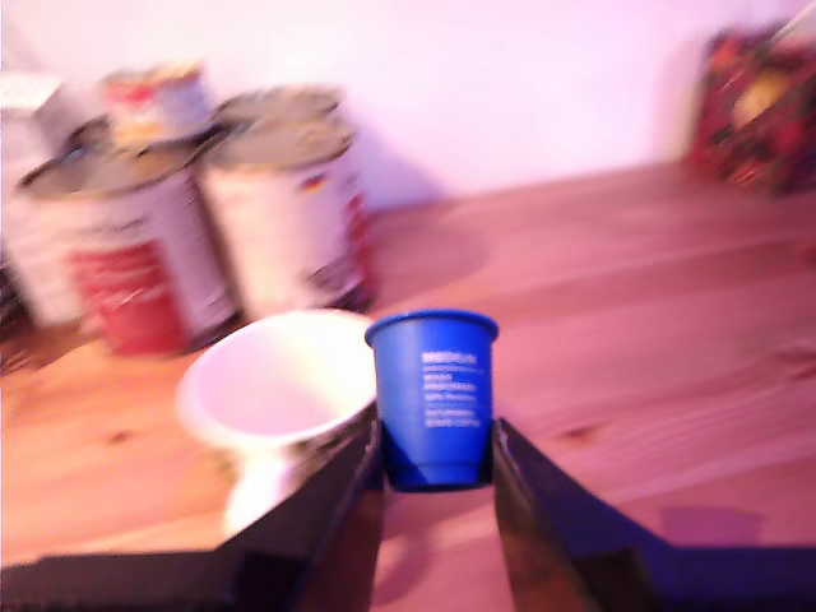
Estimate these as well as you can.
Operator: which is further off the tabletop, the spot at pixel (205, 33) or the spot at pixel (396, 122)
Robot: the spot at pixel (205, 33)
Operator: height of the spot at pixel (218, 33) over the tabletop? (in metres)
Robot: about 0.162 metres
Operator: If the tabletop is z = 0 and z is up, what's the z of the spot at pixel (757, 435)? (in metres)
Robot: about 0.000 metres
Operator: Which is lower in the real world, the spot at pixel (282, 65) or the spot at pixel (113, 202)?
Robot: the spot at pixel (113, 202)
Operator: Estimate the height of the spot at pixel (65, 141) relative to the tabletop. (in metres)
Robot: about 0.124 metres
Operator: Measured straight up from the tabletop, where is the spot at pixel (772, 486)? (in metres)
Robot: about 0.000 metres
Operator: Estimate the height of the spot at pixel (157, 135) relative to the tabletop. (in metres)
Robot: about 0.128 metres
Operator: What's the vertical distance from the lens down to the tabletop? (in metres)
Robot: about 0.221 metres
